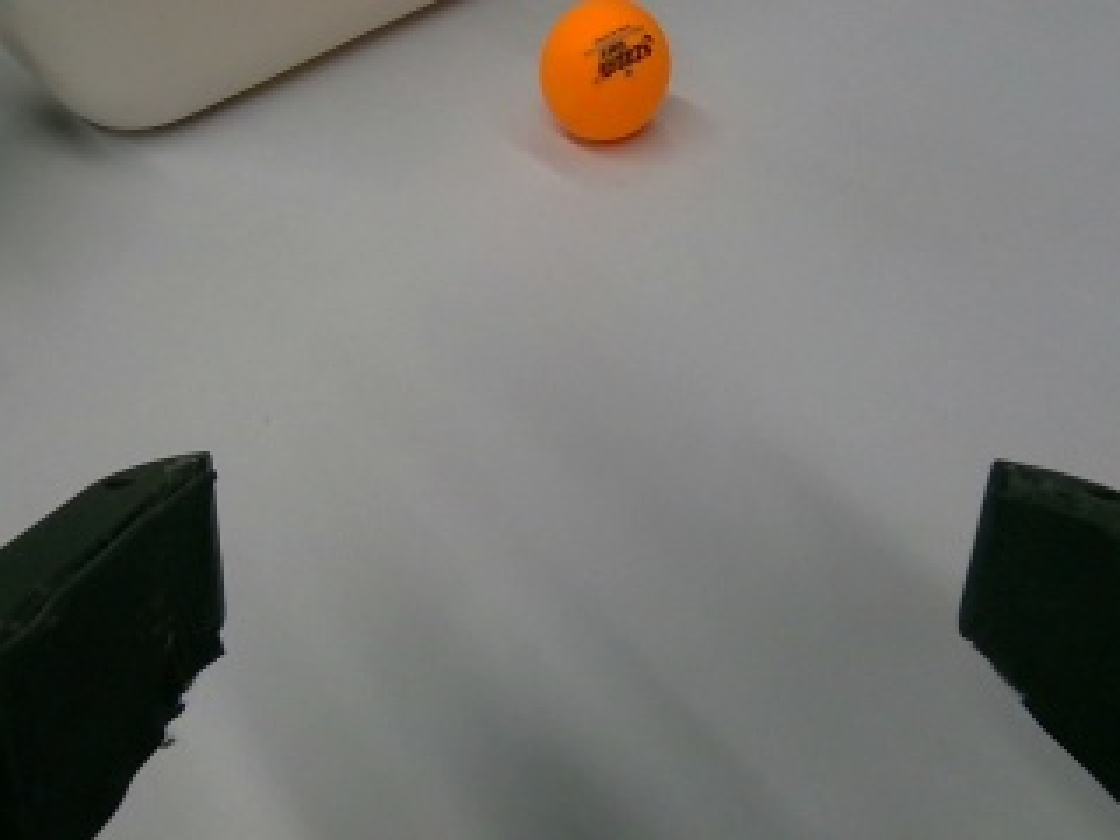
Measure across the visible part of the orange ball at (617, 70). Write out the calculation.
True size ~ 3.7 cm
Opposite edges: (544, 70), (670, 70)
Size in the image = 670 - 544 = 126 px
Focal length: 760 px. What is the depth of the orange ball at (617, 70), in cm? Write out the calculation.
Distance = focal length * true size / size in the image = 760 * 3.7 / 126 = 22.3 cm
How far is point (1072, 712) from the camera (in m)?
0.079
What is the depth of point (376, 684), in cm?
14.7
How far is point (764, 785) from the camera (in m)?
0.130
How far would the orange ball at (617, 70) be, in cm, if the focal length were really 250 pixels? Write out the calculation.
Distance = focal length * true size / size in the image = 250 * 3.7 / 126 = 7.3 cm
